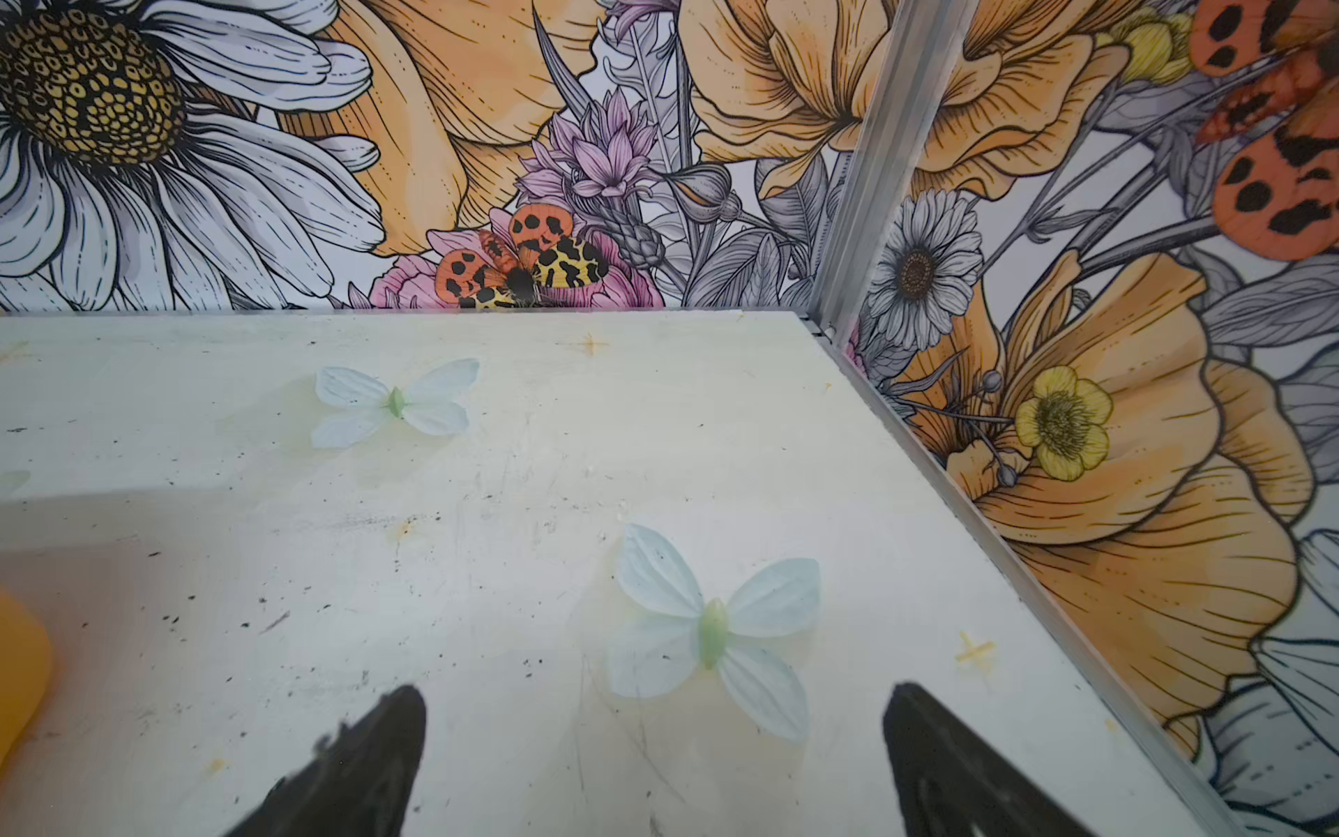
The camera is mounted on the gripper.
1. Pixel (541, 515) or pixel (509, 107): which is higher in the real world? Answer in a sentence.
It's pixel (509, 107).
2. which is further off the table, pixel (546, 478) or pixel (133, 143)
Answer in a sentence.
Pixel (133, 143) is higher.
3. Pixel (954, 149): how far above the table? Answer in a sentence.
Its height is 5.5 inches.
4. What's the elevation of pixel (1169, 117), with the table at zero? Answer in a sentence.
Its height is 7.1 inches.
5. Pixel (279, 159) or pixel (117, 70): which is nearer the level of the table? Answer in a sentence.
Pixel (279, 159) is lower.
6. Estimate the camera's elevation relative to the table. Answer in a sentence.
It's 7.9 inches up.
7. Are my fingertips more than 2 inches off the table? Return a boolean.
True.
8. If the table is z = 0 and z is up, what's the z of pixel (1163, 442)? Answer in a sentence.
Its height is 2.6 inches.
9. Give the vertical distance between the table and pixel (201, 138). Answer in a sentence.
Its height is 4.0 inches.
